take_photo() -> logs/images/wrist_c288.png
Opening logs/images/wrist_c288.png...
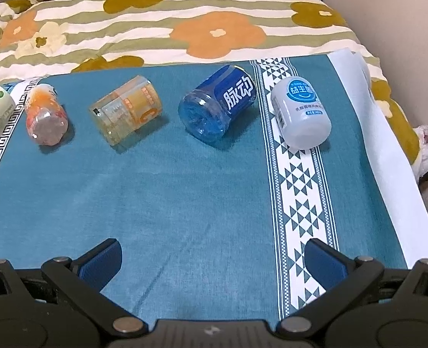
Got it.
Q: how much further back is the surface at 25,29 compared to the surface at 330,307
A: 88.5 centimeters
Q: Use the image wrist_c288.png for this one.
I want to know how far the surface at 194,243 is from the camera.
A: 29.0 centimeters
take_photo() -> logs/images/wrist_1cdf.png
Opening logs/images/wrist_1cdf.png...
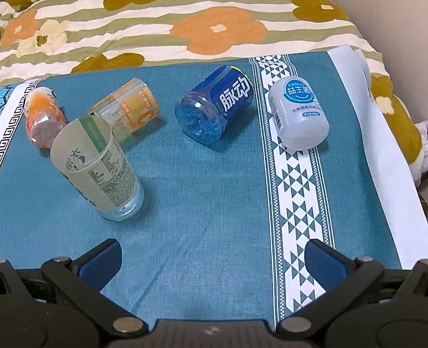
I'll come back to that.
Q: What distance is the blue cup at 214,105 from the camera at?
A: 31.4 centimeters
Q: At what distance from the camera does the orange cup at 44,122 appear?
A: 32.6 centimeters
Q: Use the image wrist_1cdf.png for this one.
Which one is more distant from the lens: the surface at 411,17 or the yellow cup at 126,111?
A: the surface at 411,17
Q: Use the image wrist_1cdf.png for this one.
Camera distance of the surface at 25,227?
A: 30.7 centimeters
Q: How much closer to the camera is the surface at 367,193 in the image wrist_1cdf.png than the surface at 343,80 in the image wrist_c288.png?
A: 11.1 centimeters
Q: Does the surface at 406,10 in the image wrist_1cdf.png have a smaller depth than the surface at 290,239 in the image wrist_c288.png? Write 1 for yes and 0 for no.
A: 0
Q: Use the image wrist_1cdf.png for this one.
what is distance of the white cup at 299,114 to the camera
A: 30.4 centimeters
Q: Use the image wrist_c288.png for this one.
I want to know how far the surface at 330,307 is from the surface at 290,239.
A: 23.5 centimeters
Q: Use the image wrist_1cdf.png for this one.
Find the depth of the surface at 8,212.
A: 31.8 centimeters
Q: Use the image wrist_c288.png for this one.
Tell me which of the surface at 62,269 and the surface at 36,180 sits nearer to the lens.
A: the surface at 62,269
